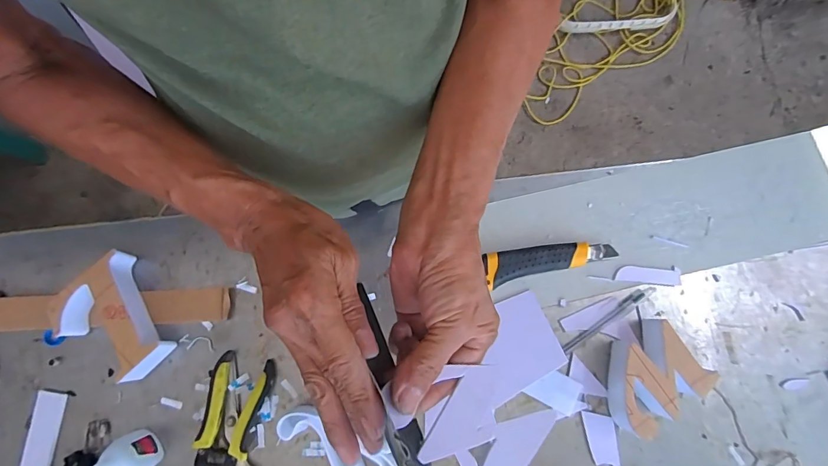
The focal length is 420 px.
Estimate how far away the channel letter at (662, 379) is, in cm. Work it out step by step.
Opposite edges: (611, 416), (691, 353)
Real size ≈ 11.1 cm
Size in the image = √((691 − 611)² + (416 − 353)²) = 102 px
Distance = focal length × real size ÷ size in the image = 420 × 11.1 ÷ 102 = 45.7 cm
